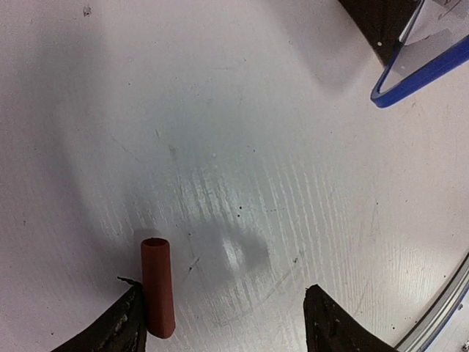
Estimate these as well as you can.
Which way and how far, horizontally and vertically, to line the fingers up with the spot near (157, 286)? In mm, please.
Left by 27 mm, up by 12 mm.
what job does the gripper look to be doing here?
It seems to be moving in to pick up a small reddish-brown cylinder from a white surface.
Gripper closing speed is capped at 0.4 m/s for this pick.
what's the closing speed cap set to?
0.4 m/s
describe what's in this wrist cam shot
A reddish-brown cylindrical piece lies on a scuffed white surface near dark gripper fingers, with a blue-edged object in the upper right corner.
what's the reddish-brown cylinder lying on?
a scuffed white surface
